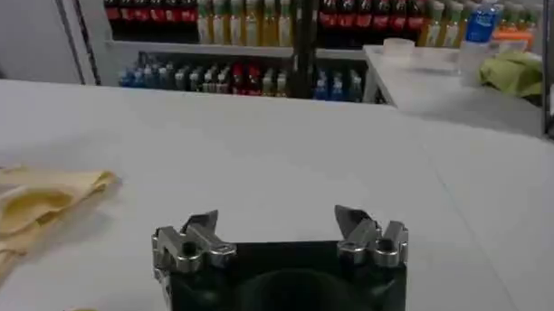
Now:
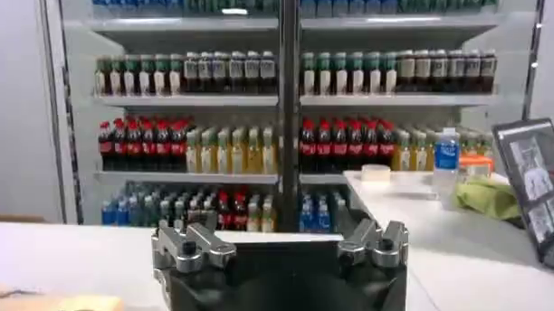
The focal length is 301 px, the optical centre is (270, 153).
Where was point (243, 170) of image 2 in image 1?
[257, 42]
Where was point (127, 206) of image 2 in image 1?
[142, 77]
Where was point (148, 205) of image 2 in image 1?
[163, 77]
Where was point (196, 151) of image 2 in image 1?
[208, 19]
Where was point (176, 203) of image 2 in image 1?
[191, 76]
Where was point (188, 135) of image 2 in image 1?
[199, 1]
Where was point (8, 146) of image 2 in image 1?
[10, 12]
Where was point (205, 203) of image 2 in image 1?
[220, 77]
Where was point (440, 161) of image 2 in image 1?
[471, 34]
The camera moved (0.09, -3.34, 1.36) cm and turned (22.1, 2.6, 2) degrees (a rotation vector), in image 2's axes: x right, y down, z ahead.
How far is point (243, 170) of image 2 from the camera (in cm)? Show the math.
Same point in image 1: (257, 42)
Lens distortion: small
With the camera's turn undone = (257, 42) rotated by (-22.1, -2.6, -2) degrees = (243, 163)
Disparity in y = 163 - 170 = -7 px, too small to triangulate
Depth ~ 139.7 cm
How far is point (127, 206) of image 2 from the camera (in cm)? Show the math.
Same point in image 1: (142, 77)
Lens distortion: small
With the camera's turn undone = (142, 77) rotated by (-22.1, -2.6, -2) degrees = (127, 199)
Disparity in y = 199 - 206 = -7 px, too small to triangulate
Depth ~ 145.2 cm
